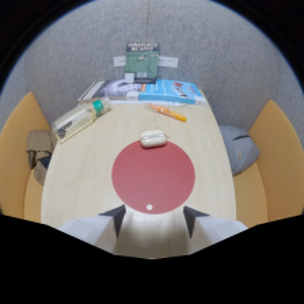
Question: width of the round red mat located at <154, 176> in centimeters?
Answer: It's about 17.2 cm across.

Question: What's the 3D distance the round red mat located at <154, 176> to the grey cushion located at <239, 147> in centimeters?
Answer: ~48.3 cm

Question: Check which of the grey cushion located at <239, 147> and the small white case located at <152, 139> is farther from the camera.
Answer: The grey cushion is more distant.

